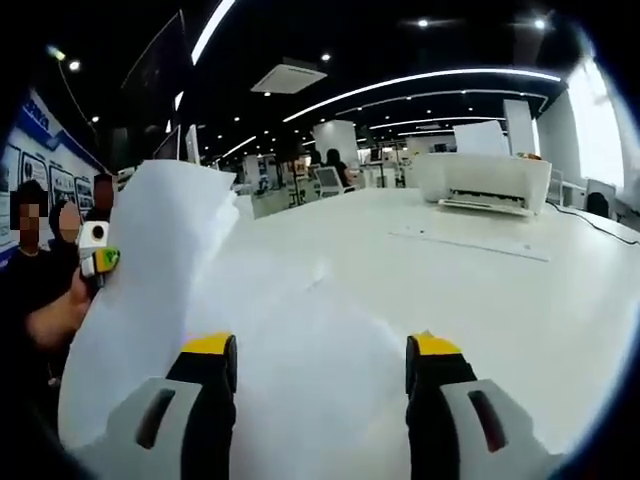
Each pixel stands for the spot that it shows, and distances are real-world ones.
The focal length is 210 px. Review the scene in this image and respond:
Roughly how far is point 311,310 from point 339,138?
5.56 meters

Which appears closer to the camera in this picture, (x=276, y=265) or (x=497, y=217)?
(x=276, y=265)

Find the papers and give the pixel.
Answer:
[160, 290]

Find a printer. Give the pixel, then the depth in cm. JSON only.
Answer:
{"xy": [490, 185], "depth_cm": 42.5}

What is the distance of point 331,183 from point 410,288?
9.499ft

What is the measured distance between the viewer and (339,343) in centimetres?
15.0

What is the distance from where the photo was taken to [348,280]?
239mm

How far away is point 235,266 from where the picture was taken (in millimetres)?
324

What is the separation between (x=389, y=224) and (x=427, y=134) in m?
5.81

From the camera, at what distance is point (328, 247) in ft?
1.14

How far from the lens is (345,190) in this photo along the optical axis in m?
2.87

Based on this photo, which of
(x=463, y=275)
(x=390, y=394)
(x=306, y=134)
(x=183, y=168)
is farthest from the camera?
(x=306, y=134)

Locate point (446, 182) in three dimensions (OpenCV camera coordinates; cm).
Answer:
(36.5, -17.7, 51.5)

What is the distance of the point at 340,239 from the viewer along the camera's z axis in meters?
0.37

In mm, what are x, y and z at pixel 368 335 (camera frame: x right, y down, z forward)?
(38, 73, 152)

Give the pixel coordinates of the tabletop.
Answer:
[520, 300]

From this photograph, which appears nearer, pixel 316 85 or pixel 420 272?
pixel 420 272

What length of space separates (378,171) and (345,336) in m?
3.80

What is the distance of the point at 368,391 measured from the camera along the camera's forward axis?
4.10 inches

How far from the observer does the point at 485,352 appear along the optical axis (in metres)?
0.10
